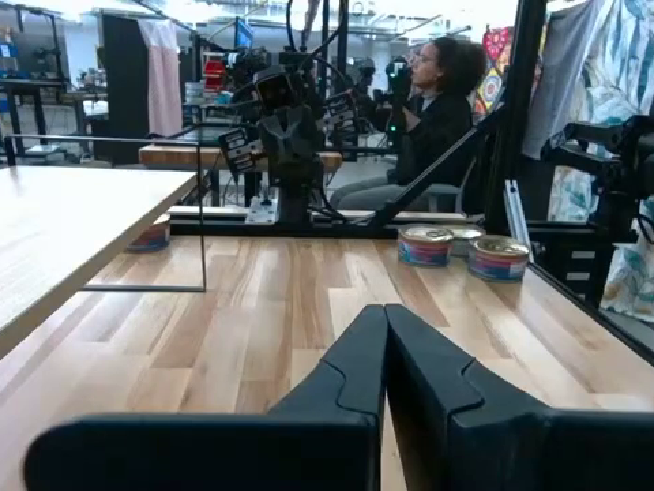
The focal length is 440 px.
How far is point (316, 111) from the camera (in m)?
0.608
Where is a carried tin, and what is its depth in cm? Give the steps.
Pixel: (497, 253)
Endpoints: (469, 257), (527, 257)
Span in pixels = 527 - 469 = 58 px
Physical span: about 8.0 cm
Depth = focal length * physical span / span in pixels = 440 * 8.0 / 58 = 60.7 cm
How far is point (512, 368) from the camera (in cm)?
42.7
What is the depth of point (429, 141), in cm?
200.0
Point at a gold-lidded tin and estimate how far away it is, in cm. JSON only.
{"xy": [468, 232], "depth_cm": 72.9}
